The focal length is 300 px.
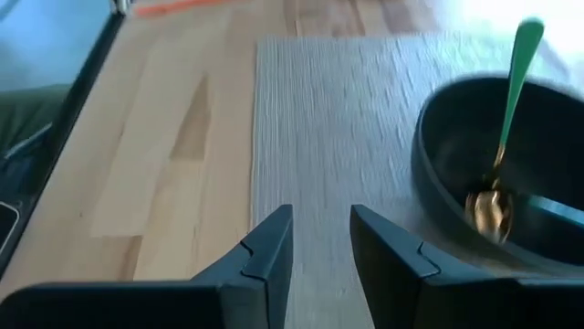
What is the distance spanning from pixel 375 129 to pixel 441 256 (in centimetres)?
23.4

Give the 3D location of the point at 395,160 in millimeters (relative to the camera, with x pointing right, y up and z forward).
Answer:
(90, 5, 271)

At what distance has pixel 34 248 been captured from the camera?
0.225 m

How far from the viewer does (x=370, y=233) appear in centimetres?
8.3

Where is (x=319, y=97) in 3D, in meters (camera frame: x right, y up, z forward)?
(0.024, 0.072, 0.314)

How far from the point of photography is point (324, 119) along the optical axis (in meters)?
0.298

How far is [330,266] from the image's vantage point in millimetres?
219

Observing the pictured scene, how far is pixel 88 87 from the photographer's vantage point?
322 mm

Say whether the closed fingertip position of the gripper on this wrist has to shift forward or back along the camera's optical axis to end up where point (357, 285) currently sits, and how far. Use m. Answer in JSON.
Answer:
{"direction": "forward", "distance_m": 0.102}

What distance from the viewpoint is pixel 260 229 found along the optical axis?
0.082 m

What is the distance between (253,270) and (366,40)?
1.205 ft

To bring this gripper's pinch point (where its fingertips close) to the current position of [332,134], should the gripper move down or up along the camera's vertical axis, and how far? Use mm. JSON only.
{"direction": "up", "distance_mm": 48}

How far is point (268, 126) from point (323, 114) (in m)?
0.057

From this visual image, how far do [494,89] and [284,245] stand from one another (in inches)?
9.11

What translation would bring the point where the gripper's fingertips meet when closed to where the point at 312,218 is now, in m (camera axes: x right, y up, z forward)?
(0.002, -0.024, 0.130)

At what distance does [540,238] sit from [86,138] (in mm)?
385

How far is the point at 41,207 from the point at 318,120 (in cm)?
25.3

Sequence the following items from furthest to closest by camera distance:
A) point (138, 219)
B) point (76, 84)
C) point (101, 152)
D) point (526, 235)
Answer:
point (76, 84) > point (101, 152) > point (138, 219) > point (526, 235)

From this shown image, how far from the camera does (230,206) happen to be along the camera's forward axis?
0.245 m

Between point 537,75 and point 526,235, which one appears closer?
point 526,235

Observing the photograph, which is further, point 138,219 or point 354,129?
point 354,129

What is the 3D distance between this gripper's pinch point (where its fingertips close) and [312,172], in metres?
0.155

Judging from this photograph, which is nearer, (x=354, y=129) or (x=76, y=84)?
(x=354, y=129)

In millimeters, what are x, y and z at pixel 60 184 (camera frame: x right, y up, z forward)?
(-206, -16, 256)

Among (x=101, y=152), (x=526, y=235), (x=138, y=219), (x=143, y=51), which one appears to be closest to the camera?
(x=526, y=235)

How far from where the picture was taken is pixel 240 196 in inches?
9.82

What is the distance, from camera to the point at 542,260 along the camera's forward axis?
15.2 cm
